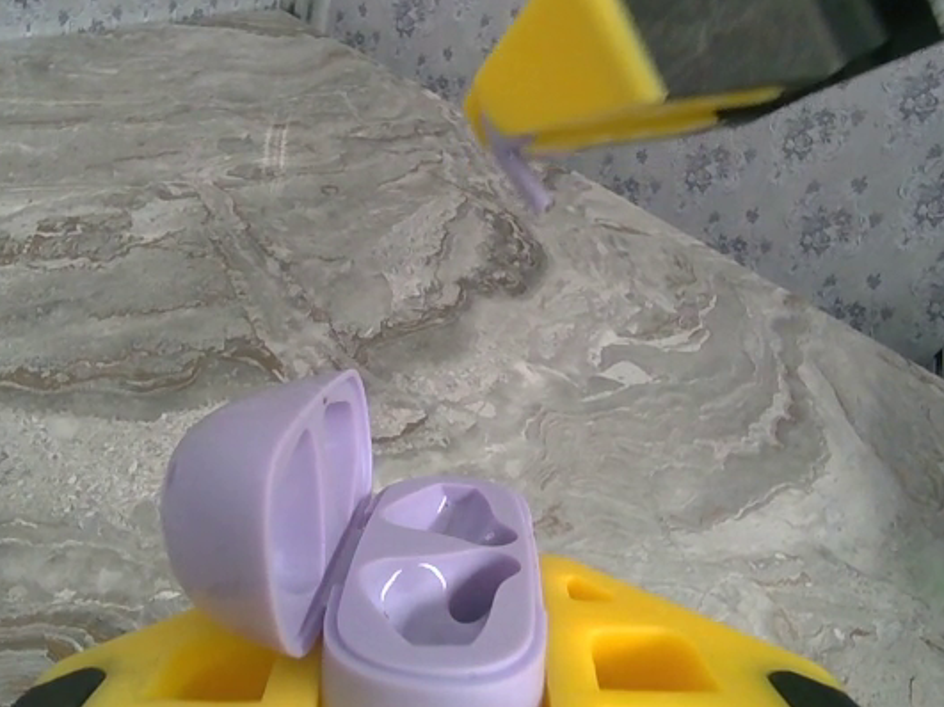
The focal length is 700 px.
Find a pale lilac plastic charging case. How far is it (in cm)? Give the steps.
Position in the image: (416, 578)
Edges: (173, 567), (537, 567)
Apparent span = 537 - 173 = 364 px
True span ≈ 3.6 cm
Distance = focal length × true span / apparent span = 700 × 3.6 / 364 = 6.9 cm
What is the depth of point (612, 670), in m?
0.069
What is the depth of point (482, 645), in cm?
5.9
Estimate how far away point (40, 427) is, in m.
0.287
